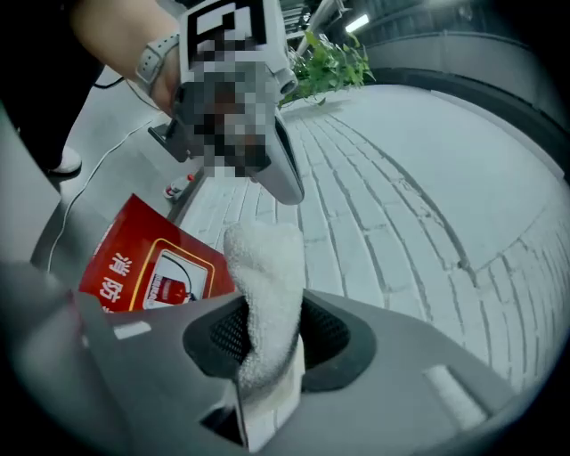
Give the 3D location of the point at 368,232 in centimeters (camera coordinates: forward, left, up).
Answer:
(24.2, -16.8, -1.6)

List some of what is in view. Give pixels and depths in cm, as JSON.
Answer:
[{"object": "white cloth", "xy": [264, 276], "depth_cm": 7.8}]

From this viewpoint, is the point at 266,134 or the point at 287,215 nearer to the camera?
the point at 266,134

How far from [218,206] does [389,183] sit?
58.5 cm

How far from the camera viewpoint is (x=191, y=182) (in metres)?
0.744

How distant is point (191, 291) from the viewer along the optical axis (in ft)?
0.396

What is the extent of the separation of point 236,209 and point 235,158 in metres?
0.376

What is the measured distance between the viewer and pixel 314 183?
0.383 meters

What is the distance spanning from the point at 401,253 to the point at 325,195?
219 millimetres

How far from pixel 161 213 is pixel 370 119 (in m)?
1.222

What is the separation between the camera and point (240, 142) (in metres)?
0.088

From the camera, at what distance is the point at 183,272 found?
0.391 ft

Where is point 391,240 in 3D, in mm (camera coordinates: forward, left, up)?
(213, -203, -32)

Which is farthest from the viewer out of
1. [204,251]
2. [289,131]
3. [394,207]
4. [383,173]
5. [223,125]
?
[289,131]

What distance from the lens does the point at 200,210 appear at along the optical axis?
0.548m

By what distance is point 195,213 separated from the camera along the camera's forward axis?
54.7 centimetres

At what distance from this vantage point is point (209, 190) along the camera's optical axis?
0.650 meters

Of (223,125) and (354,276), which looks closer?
(223,125)
